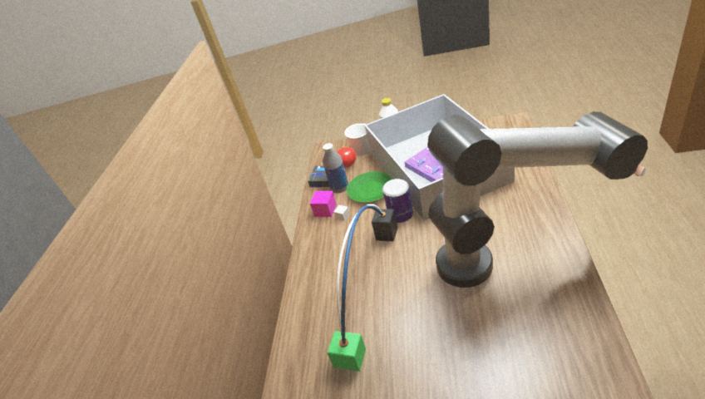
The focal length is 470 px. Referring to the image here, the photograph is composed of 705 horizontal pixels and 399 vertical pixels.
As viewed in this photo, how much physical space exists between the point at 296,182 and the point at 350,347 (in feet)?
6.067

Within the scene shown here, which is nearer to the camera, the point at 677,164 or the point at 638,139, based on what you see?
the point at 638,139

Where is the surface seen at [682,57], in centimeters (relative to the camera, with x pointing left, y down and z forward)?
(-149.5, -64.1, 213.4)

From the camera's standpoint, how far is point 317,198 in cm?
143.8

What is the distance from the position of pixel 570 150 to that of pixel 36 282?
102.5 centimetres

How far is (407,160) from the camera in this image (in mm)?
1539

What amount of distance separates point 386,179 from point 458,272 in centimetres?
46.1

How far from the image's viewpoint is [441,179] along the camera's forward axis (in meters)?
1.287

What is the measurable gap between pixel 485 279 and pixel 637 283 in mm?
1041

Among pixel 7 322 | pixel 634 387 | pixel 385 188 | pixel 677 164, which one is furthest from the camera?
pixel 677 164

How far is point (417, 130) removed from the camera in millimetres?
1665

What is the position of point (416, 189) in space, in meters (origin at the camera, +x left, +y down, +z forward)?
(-0.176, -0.029, 1.302)

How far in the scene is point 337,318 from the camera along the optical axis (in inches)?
45.61

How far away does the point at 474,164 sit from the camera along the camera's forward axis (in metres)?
0.927

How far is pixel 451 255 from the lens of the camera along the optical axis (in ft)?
3.724

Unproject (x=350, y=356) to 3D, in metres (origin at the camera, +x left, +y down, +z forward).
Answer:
(0.004, 0.333, 1.003)

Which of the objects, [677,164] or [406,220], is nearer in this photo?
[406,220]

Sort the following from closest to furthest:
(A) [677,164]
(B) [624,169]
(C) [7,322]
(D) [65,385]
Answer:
(C) [7,322] → (D) [65,385] → (B) [624,169] → (A) [677,164]

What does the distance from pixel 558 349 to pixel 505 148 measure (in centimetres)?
43.5

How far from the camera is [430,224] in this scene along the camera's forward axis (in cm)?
133.4

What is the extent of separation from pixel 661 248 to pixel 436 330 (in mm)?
1358

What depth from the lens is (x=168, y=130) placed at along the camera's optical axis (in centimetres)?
126.7

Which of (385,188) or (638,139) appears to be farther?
(385,188)
